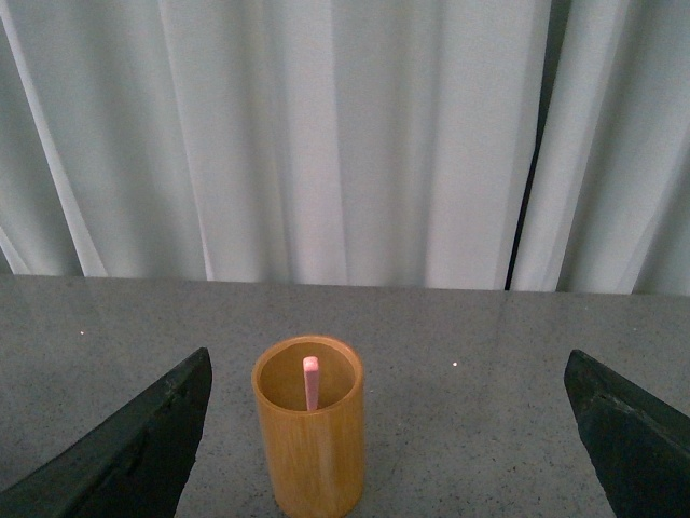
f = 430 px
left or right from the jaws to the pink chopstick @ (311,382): left
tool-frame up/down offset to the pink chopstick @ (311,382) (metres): down by 0.096
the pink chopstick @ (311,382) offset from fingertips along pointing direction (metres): 0.087
